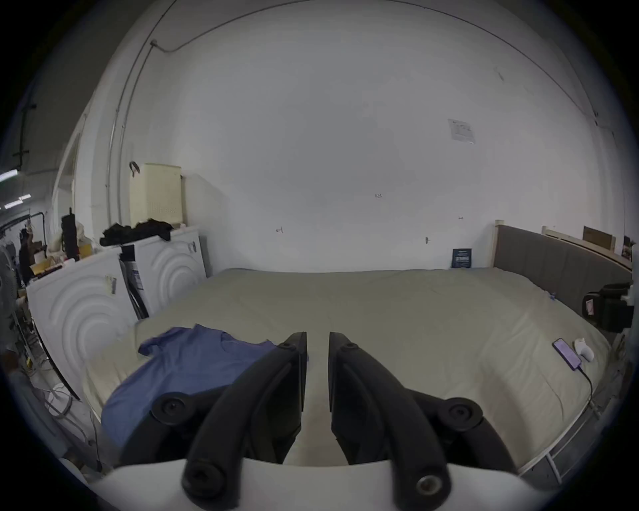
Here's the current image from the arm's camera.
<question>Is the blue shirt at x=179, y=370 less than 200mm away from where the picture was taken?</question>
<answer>no</answer>
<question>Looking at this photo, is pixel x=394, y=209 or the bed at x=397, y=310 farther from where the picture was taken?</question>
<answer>pixel x=394, y=209</answer>
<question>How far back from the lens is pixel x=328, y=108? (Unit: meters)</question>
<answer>approx. 0.979m</answer>
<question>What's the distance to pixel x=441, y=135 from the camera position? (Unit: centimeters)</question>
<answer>approx. 92.8cm</answer>
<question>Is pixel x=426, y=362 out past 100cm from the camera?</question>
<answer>no</answer>
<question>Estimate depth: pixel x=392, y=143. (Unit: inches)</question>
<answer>approx. 39.2in</answer>
